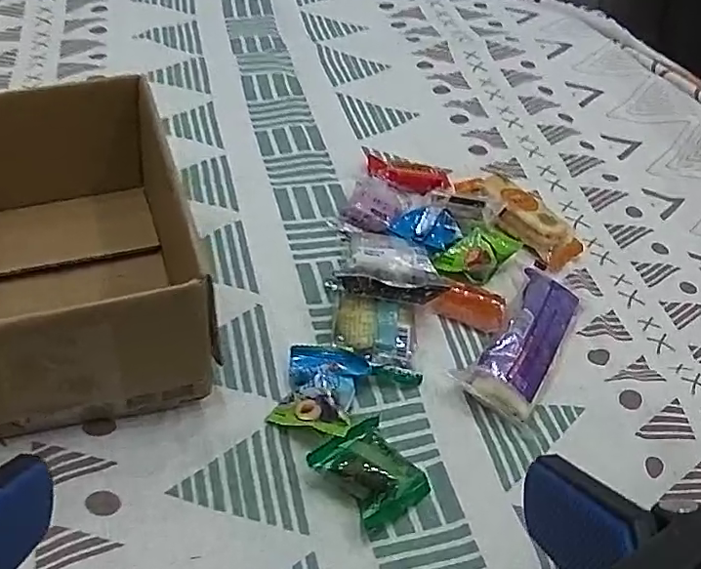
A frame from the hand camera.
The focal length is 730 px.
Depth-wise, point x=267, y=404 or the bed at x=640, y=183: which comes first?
point x=267, y=404
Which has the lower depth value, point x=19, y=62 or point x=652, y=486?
point x=652, y=486
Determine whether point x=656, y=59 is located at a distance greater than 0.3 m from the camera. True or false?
True
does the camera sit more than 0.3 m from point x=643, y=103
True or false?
True
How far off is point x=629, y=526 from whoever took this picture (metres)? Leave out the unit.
0.098
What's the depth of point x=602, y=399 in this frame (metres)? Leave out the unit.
0.436
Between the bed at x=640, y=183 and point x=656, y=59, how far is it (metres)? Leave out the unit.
0.251
